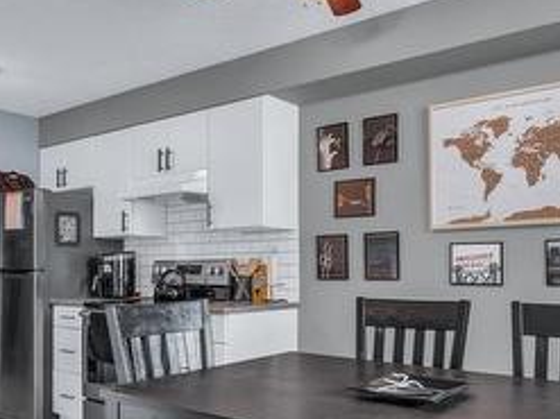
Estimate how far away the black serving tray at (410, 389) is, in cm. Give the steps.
Edges: (361, 384), (464, 394)
True size ≈ 27.6 cm
Size in pixels = √((464 - 361)² + (394 - 384)²) = 103 px
Focal length ≈ 590 px
Distance from the camera = focal length × true size / size in pixels = 590 × 27.6 / 103 = 158.1 cm
